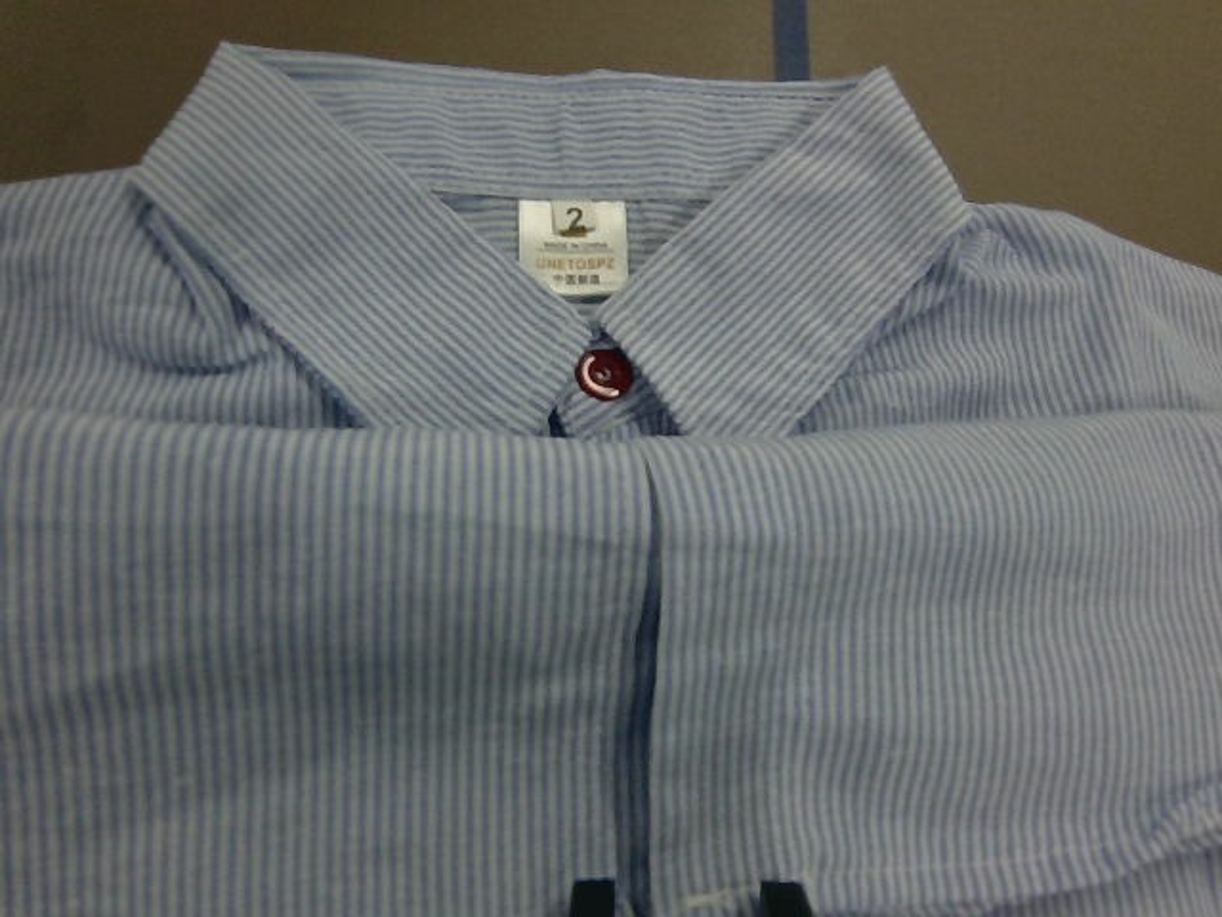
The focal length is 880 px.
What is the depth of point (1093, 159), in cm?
24.5
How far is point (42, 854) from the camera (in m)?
0.14
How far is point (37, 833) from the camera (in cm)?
13.7
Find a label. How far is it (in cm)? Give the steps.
Position in the image: (569, 239)
Edges: (520, 249), (627, 249)
Apparent size = 627 - 520 = 107 px
Real size ≈ 2.5 cm
Depth = focal length × real size / apparent size = 880 × 2.5 / 107 = 20.6 cm
